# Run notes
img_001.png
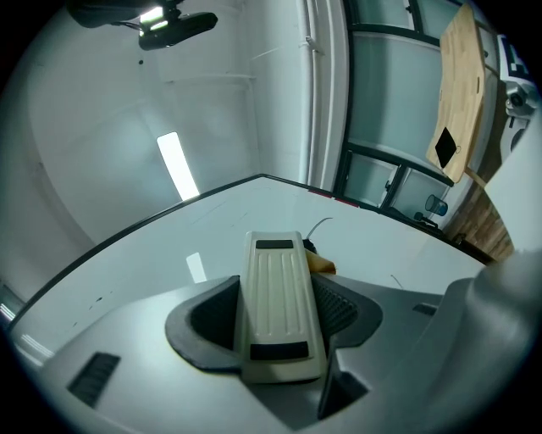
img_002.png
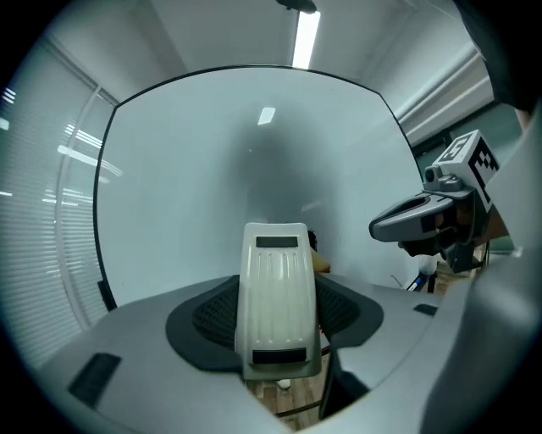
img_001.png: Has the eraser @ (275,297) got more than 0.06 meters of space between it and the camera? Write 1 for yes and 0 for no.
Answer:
1
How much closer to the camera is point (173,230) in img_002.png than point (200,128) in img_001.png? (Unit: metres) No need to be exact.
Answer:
1.2 meters.
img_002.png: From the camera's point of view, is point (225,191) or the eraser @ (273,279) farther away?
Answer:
Point (225,191).
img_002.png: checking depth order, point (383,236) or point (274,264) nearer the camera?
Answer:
Point (274,264).
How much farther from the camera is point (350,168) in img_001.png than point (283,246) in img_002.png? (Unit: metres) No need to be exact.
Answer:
1.9 meters.
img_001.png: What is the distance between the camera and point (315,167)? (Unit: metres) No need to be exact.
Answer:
About 1.6 meters.
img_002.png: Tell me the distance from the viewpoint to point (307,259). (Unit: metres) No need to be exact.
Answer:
About 0.1 meters.
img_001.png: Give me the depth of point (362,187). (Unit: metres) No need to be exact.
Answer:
About 2.1 meters.
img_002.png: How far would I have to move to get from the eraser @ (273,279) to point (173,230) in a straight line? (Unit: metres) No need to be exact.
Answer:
About 0.3 meters.
